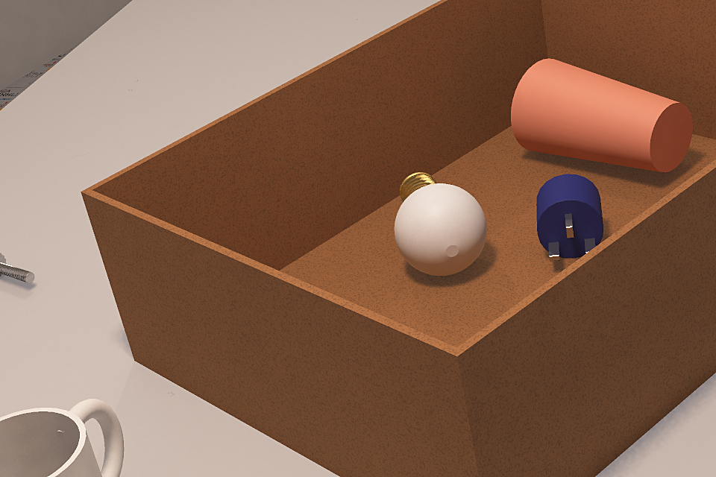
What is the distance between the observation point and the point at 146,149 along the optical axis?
113.9 cm

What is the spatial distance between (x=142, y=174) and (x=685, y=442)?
346 millimetres

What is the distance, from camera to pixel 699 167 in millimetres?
945

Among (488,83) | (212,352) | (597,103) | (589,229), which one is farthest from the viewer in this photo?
(488,83)

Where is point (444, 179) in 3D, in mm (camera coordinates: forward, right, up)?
(995, 61, 41)

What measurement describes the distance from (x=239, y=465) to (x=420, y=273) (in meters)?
0.195

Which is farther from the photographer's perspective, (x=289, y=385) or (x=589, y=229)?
(x=589, y=229)

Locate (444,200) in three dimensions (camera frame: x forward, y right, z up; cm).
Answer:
(85.5, 5.3, 2.3)

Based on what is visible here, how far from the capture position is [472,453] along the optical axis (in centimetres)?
63.2

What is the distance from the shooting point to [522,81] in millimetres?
969

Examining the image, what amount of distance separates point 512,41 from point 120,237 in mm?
363

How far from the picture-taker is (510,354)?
0.629 m

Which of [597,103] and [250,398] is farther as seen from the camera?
[597,103]

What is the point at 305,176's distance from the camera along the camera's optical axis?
92.2 centimetres

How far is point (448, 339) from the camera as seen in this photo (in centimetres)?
82.4

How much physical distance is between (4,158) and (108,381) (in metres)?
0.382

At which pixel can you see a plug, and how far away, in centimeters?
(569, 216), 85.6 centimeters

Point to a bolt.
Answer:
[15,271]

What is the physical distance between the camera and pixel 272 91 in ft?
2.912
